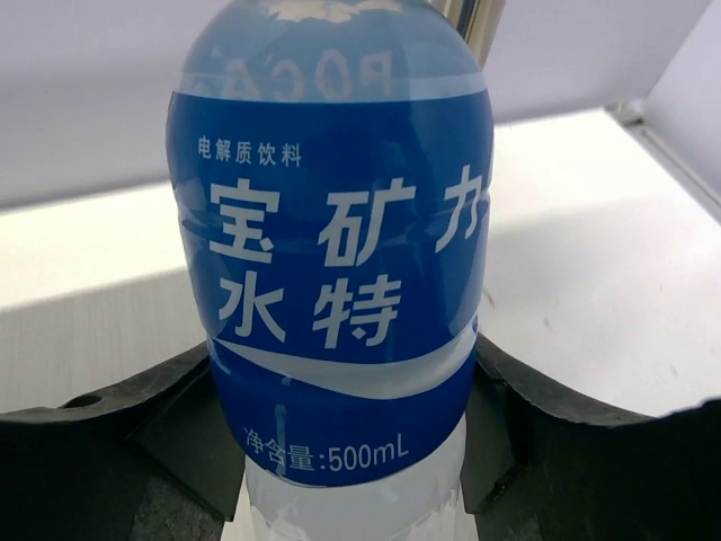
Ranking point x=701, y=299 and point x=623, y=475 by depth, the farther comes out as point x=701, y=299.
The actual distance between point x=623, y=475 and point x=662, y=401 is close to 11.9 inches.
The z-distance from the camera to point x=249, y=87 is 2.4 inches.
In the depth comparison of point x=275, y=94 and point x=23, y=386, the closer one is point x=275, y=94.
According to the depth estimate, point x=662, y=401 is 11.4 inches from the camera.
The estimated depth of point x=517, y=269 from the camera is 13.4 inches.
